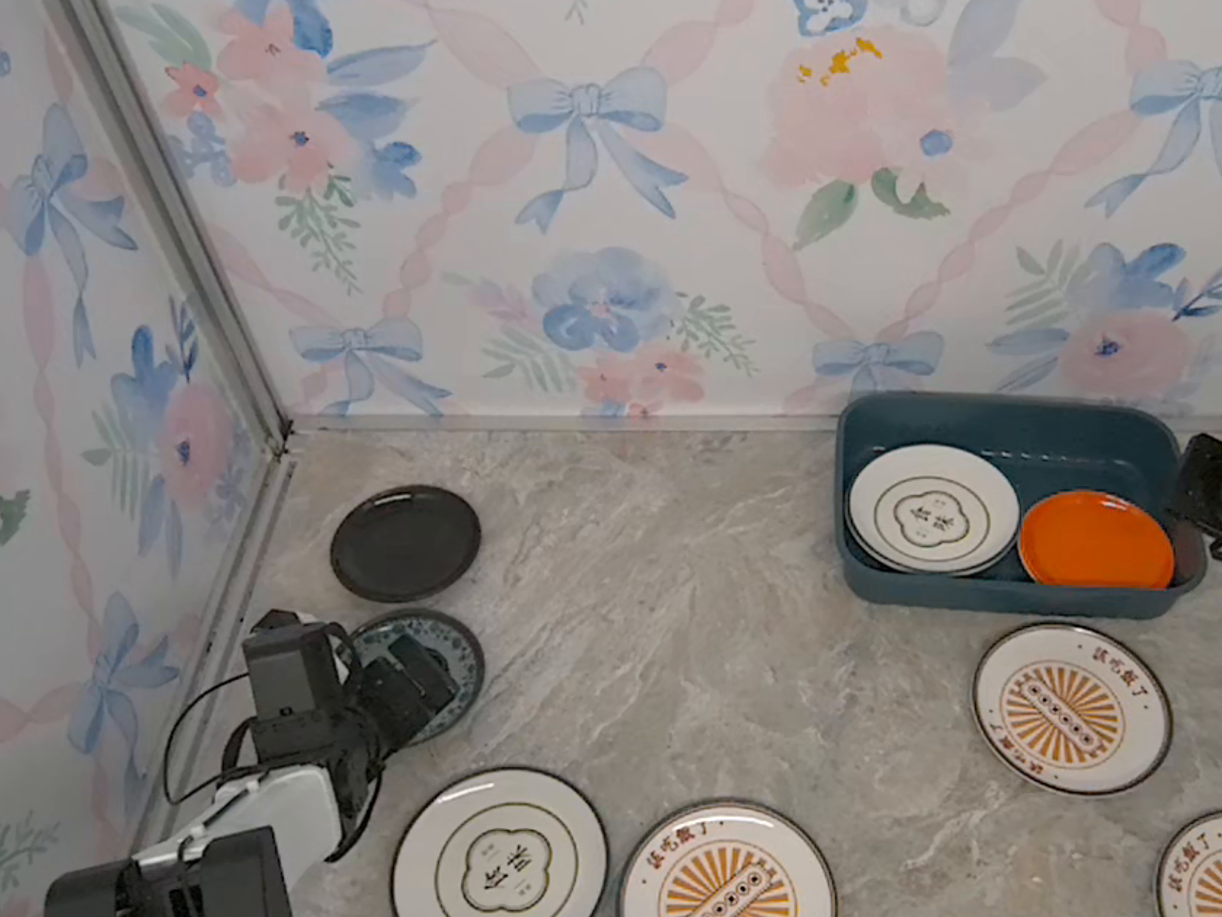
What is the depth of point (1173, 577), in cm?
106.7
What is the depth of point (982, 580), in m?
1.081
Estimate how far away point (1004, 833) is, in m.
0.930
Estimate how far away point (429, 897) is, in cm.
88.4
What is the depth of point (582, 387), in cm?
123.4
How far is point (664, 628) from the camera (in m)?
1.064
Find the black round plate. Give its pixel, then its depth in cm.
(410, 540), 111.4 cm
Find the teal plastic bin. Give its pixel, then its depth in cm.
(1040, 441), 116.1 cm
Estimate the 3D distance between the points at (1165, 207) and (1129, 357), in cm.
19.2
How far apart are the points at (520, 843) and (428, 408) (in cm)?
55.8
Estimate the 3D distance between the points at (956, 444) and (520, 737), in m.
0.553
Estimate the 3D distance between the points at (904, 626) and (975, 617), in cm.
7.1
